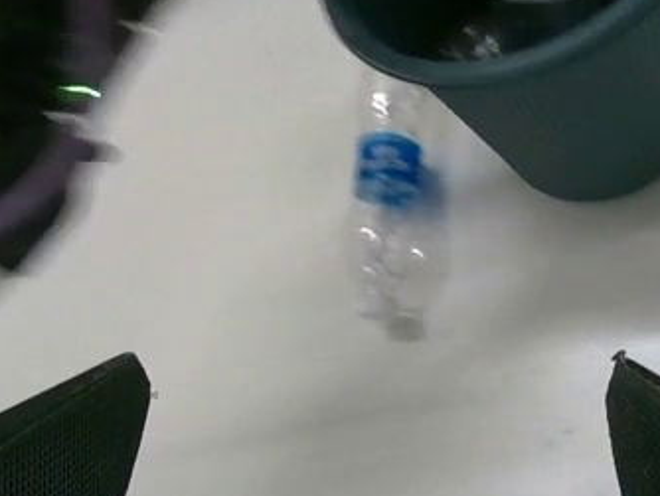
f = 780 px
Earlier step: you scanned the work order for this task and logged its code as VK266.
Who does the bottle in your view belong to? Can't tell from the photo
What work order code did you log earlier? VK266
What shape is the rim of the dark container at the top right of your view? Rounded, curved
how far behind the spot at (83, 12), depth-wise, is the spot at (538, 301)? Measure in mm. No need to be exact. From the viewpoint, the spot at (538, 301) is farther than the spot at (83, 12) by approximately 216 mm.
How far is the bin located at (605, 95) from where the picture was taken? Measure in mm. No need to be exact. The bin located at (605, 95) has a depth from the camera of 403 mm.
Distance from the bin located at (605, 95) to the spot at (550, 22)? Measure in mm. No need to be exact. In the real scene, the spot at (550, 22) and the bin located at (605, 95) are separated by 84 mm, point to point.
Which is the more faraway one, the spot at (113, 206) or the spot at (366, 204)? Between the spot at (113, 206) and the spot at (366, 204), the more distant from the lens is the spot at (113, 206).
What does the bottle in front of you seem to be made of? Clear plastic
